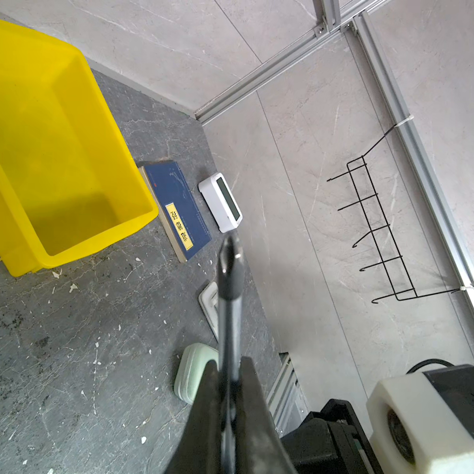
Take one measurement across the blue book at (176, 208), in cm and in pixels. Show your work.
Actual size ~ 18.9 cm
Edge pixels: (156, 162), (196, 252)
Size in the image = sqrt((196 - 156)**2 + (252 - 162)**2) = 98 px
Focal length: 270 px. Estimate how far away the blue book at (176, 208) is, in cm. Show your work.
Distance from the camera = focal length * actual size / size in the image = 270 * 18.9 / 98 = 52.1 cm
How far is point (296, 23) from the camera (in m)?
0.643
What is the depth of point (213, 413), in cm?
7.1
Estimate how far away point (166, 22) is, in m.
0.510
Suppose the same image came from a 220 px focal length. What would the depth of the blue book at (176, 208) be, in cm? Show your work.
Distance from the camera = focal length * actual size / size in the image = 220 * 18.9 / 98 = 42.4 cm
